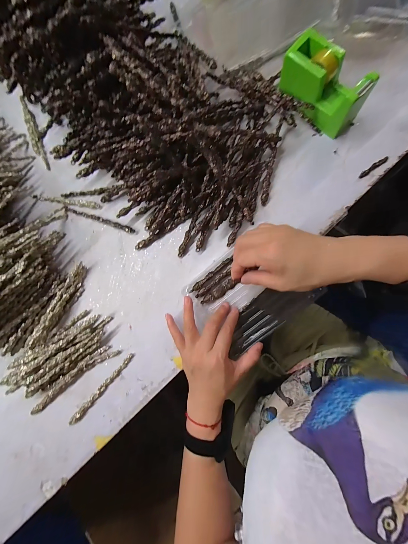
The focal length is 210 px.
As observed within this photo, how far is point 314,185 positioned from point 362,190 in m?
0.072

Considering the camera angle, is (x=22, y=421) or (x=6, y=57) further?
(x=22, y=421)

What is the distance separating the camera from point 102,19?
28.5 centimetres

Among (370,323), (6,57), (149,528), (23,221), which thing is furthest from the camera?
(370,323)

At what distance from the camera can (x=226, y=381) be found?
305 millimetres

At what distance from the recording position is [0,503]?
1.201ft

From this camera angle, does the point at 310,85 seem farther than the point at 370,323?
No

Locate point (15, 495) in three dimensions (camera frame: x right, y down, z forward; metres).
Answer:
(-0.319, 0.378, 0.362)

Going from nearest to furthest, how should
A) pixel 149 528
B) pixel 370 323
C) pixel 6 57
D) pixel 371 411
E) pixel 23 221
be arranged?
pixel 371 411
pixel 6 57
pixel 23 221
pixel 149 528
pixel 370 323

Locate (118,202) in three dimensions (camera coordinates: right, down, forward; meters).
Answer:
(-0.164, -0.132, 0.409)

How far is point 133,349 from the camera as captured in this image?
1.207 ft

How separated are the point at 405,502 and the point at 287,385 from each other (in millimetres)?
220

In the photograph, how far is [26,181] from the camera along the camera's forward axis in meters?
0.431

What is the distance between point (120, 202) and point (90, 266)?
134mm

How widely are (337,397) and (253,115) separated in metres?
0.427

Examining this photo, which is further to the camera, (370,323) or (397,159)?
(370,323)

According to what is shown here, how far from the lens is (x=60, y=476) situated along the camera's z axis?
1.165ft

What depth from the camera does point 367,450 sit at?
171 mm

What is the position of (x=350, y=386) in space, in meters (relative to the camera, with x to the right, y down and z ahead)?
(0.144, 0.112, 0.210)

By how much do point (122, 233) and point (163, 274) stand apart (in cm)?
11.0

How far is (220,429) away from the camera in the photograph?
324mm

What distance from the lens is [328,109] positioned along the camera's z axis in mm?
332
